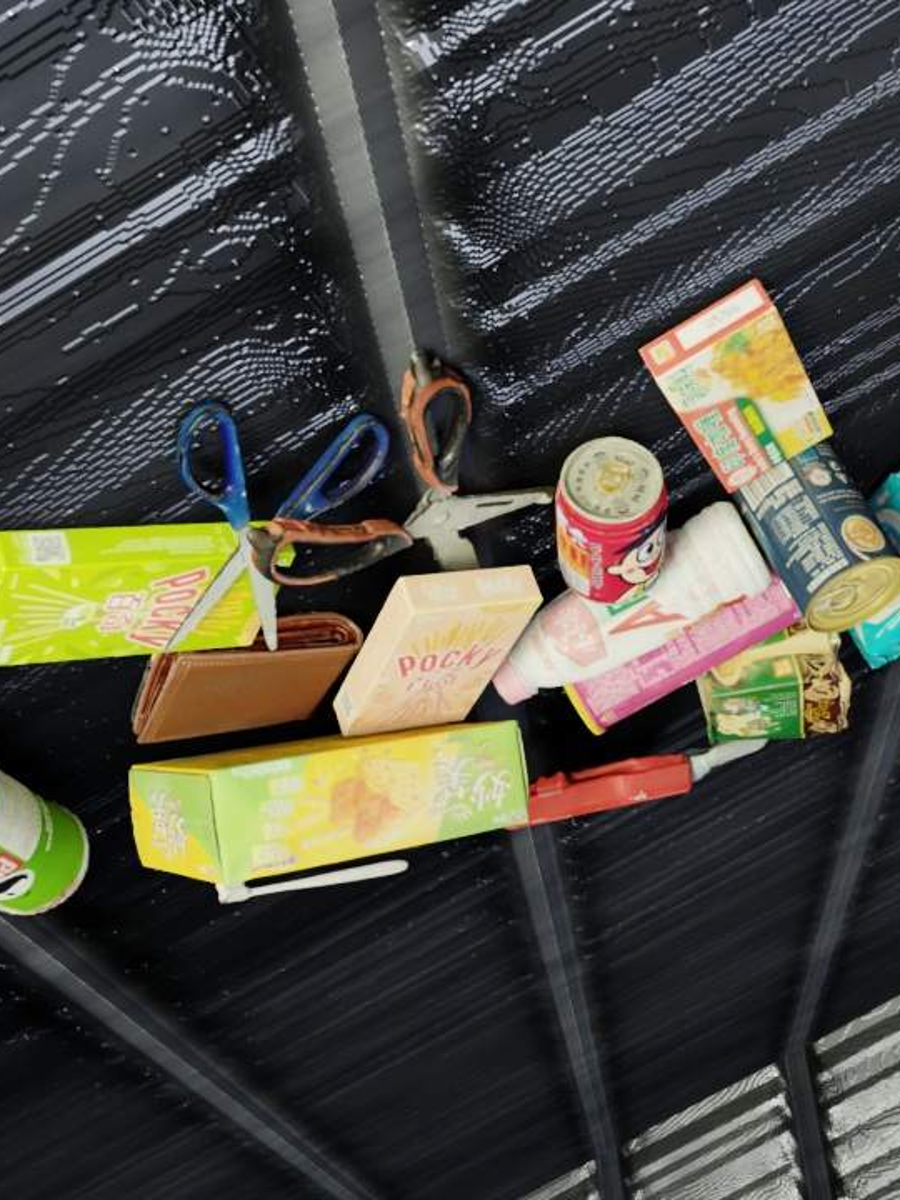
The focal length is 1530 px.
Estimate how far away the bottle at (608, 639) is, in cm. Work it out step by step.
Opposite edges: (493, 685), (753, 538)
Real span across the line of sight ~ 20.1 cm
Apparent span = sqrt((753 - 493)**2 + (685 - 538)**2) = 299 px
Distance from the camera = focal length * real span / apparent span = 1530 * 20.1 / 299 = 102.9 cm
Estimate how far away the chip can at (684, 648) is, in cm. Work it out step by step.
Opposite edges: (577, 714), (792, 598)
Real span across the line of sight ~ 17.3 cm
Apparent span = sqrt((792 - 577)**2 + (714 - 598)**2) = 244 px
Distance from the camera = focal length * real span / apparent span = 1530 * 17.3 / 244 = 108.5 cm
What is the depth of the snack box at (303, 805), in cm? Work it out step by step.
Opposite edges: (132, 833), (527, 772)
Real span across the line of sight ~ 25.6 cm
Apparent span = sqrt((527 - 132)**2 + (833 - 772)**2) = 400 px
Distance from the camera = focal length * real span / apparent span = 1530 * 25.6 / 400 = 97.9 cm
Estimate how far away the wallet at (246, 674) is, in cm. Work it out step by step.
Opposite edges: (135, 697), (356, 653)
Real span across the line of sight ~ 13.8 cm
Apparent span = sqrt((356 - 135)**2 + (697 - 653)**2) = 225 px
Distance from the camera = focal length * real span / apparent span = 1530 * 13.8 / 225 = 93.8 cm
